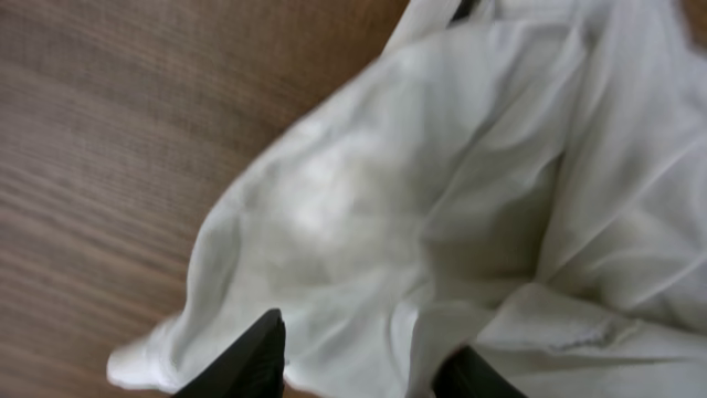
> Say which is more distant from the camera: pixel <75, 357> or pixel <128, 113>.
pixel <75, 357>
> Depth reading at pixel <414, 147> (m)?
0.109 metres
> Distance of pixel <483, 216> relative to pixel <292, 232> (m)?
0.063 metres
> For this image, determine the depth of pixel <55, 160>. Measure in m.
0.113 metres
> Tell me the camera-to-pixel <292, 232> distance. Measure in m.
0.118 metres
